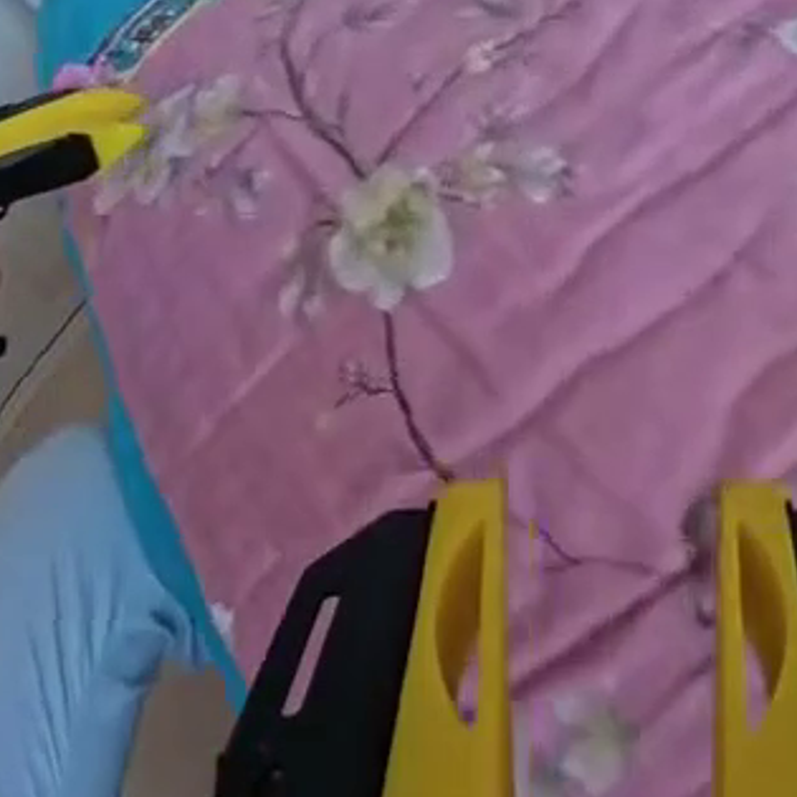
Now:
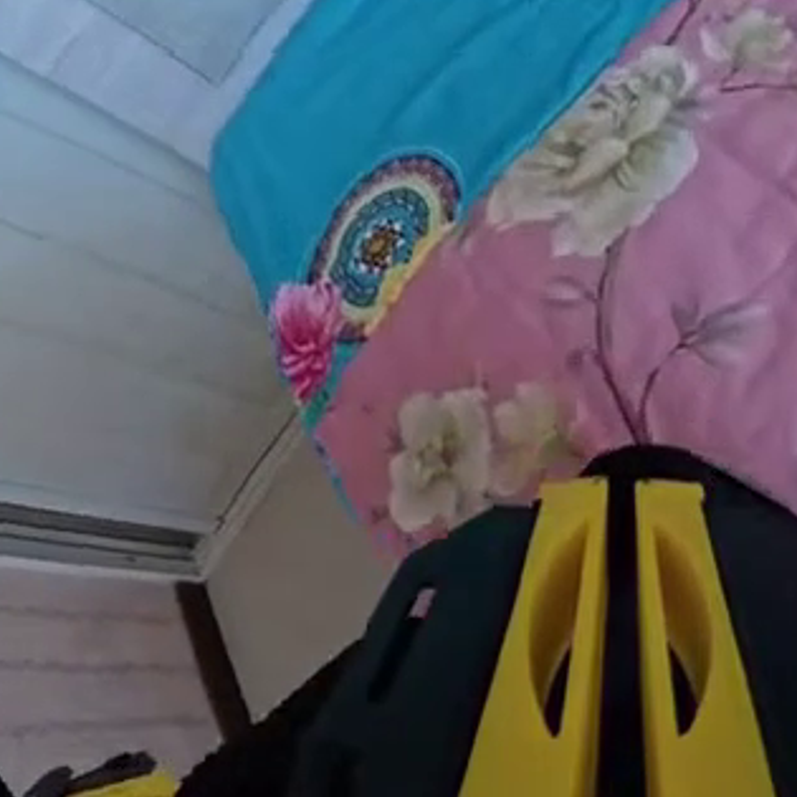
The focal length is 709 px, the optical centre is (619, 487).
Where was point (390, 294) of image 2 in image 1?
[149, 54]
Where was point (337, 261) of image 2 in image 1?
[116, 45]
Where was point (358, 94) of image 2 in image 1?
out of view
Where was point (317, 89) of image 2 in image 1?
out of view
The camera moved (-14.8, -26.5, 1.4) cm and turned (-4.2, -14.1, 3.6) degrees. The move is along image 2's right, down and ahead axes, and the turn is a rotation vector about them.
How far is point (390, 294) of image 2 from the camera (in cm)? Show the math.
Match in image 1: (149, 54)
Lens distortion: too large to triangulate
Depth by eye ≈ 57.5 cm
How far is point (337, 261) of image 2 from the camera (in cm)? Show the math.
Match in image 1: (116, 45)
Lens distortion: too large to triangulate
Depth by eye ≈ 62.3 cm
